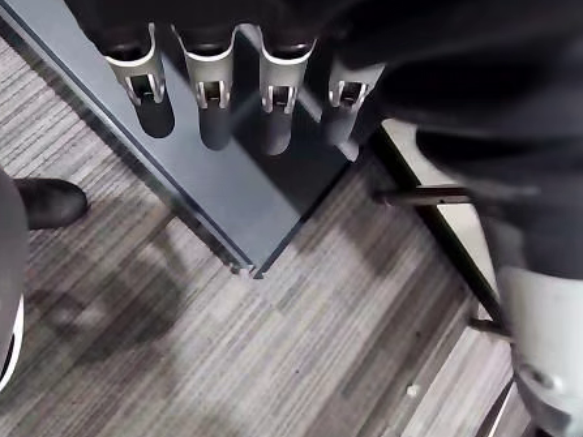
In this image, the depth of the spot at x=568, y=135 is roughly 7.0 cm.
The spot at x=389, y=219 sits 85.4 cm from the camera.
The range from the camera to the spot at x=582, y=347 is 10.1 cm.
